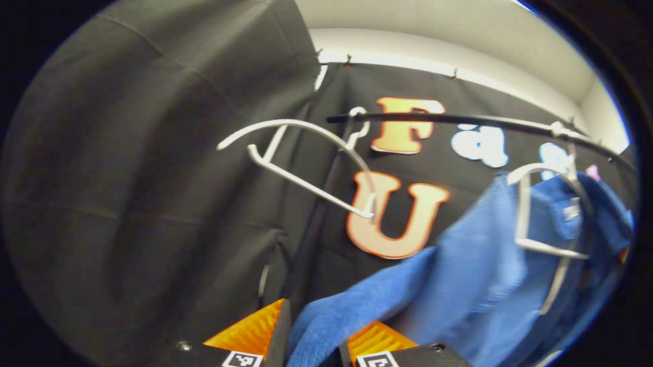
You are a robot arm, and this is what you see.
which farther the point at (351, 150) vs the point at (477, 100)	The point at (477, 100)
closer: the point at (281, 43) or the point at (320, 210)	The point at (320, 210)
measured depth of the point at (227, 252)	0.63 m
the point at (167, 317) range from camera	0.39 m
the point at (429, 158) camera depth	0.69 m
